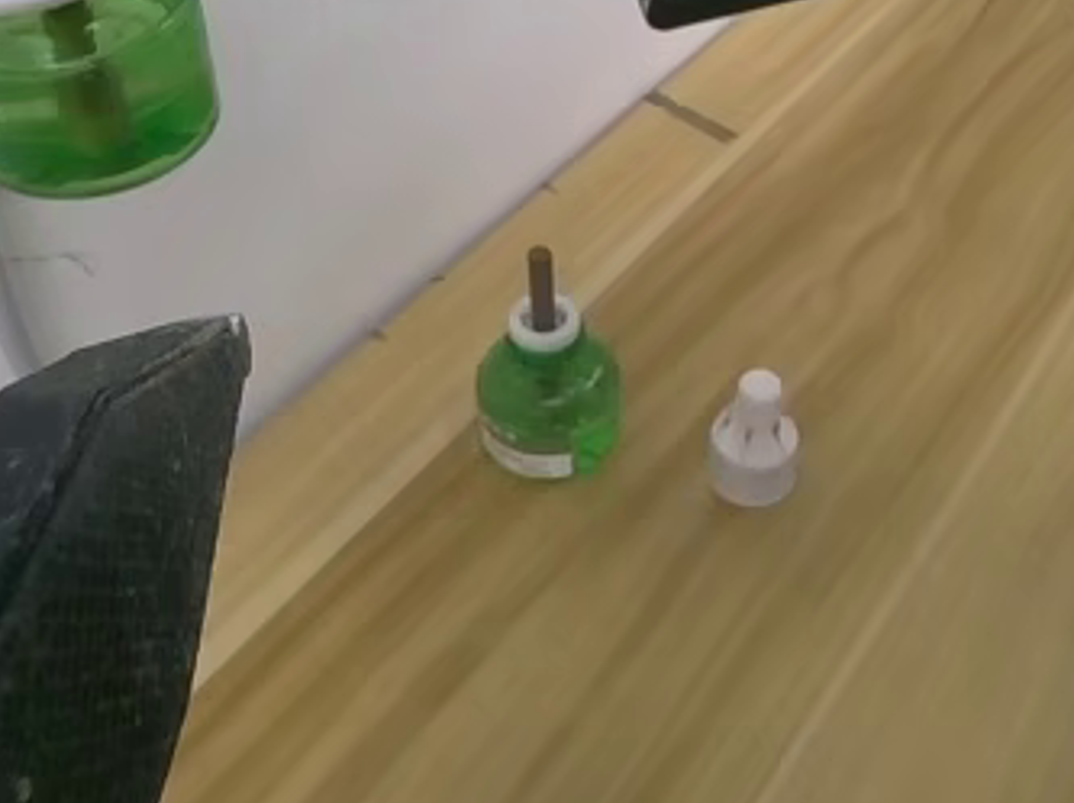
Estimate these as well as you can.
Estimate, in the real 3D scene, the distance from the small white cap at (x=753, y=436) to the green bottle at (x=69, y=82).
~9.2 in

